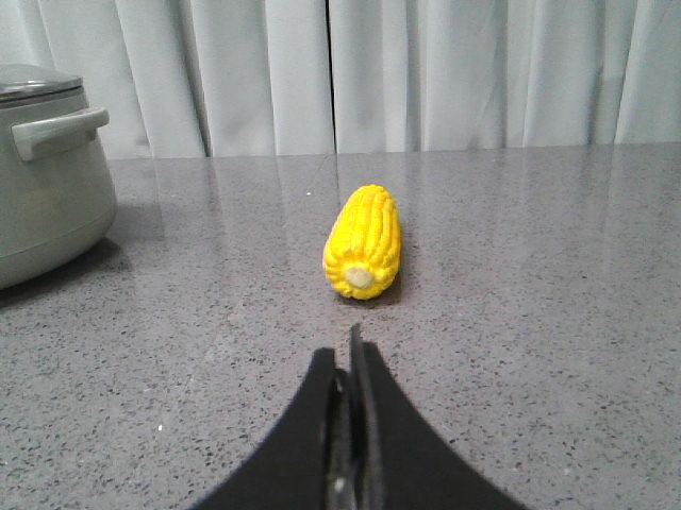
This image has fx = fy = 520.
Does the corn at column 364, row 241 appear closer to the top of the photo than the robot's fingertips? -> yes
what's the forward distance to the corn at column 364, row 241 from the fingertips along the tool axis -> ~21.9 centimetres
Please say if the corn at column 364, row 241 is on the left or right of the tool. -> right
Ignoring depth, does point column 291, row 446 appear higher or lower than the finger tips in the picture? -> lower
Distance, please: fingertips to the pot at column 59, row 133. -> ~32.7 centimetres
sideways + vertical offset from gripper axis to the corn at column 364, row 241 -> 1.3 centimetres to the right, then 4.7 centimetres down
